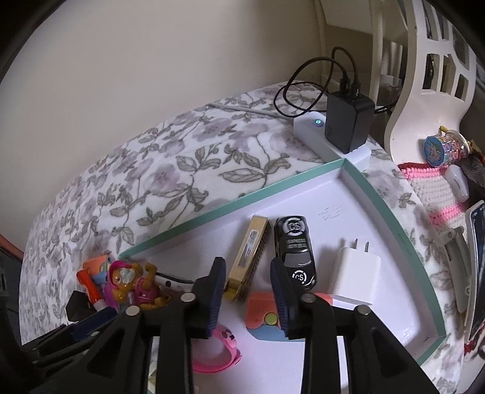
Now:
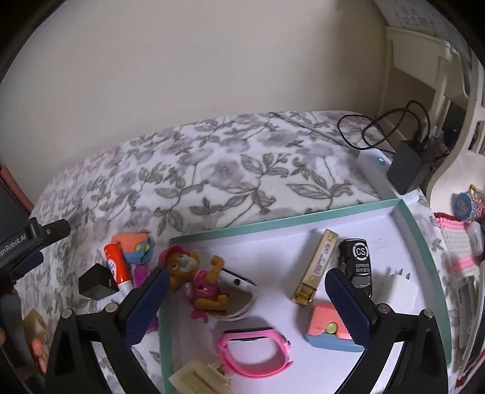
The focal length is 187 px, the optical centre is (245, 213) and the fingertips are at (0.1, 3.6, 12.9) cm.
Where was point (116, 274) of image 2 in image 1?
[89, 296]
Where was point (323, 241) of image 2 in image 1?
[249, 229]
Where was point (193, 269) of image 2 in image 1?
[133, 279]
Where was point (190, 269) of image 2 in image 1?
[130, 280]
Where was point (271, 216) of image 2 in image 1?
[204, 211]
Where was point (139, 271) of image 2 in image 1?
[107, 289]
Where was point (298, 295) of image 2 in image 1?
[226, 290]
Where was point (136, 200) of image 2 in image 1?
[96, 225]
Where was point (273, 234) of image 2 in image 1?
[205, 229]
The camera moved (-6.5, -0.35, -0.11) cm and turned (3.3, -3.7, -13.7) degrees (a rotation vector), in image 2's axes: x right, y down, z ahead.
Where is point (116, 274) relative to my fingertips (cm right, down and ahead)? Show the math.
Match in image 1: (89, 296)
Lens distortion: too large to triangulate
Depth by eye ≈ 17.4 cm
Right of the camera ≈ -15.4 cm
Down from the camera ≈ 7.2 cm
Offset = (right, down, depth) - fingertips = (-15.4, 7.2, 17.4) - (0.1, 3.6, 12.9) = (-15.5, 3.6, 4.5) cm
Between the fingers? no
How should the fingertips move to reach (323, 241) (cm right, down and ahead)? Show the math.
Match in image 1: (249, 229)
Lens distortion: too large to triangulate
Depth by eye ≈ 17.0 cm
Right of the camera ≈ 7.6 cm
Down from the camera ≈ 2.7 cm
Offset = (right, down, depth) - fingertips = (7.6, 2.7, 17.0) - (0.1, 3.6, 12.9) = (7.5, -0.9, 4.1) cm
Between the fingers? no
